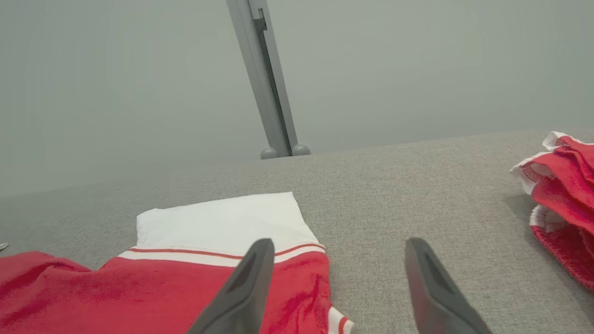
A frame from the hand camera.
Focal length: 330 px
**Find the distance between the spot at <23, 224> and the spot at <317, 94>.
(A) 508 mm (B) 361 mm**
A

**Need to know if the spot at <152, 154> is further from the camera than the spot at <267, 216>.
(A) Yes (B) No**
A

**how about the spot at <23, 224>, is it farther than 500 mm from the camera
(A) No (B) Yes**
A

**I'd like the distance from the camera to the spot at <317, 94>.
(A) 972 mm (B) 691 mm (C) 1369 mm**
B

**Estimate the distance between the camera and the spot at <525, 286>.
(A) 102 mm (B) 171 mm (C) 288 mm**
B

